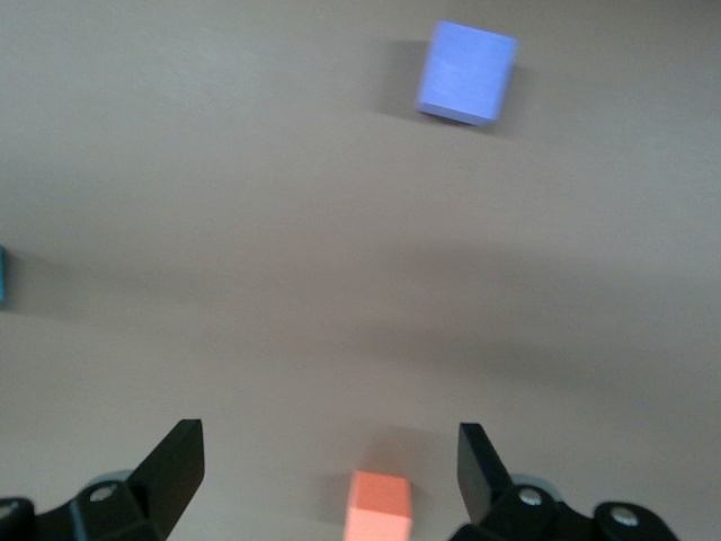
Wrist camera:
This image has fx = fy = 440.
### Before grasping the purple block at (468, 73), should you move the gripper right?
Yes

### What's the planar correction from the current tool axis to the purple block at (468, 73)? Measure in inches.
Move 3.7 in right and 7.6 in up.

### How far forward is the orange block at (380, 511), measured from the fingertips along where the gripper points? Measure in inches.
10.2 in more.

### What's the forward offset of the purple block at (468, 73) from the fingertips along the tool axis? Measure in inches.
About 7.7 in.

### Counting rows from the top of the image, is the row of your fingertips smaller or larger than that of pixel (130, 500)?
The row number is smaller for the fingertips.

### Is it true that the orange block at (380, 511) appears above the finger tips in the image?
No.

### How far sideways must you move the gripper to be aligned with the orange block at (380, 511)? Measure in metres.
Estimate: 0.031 m right.

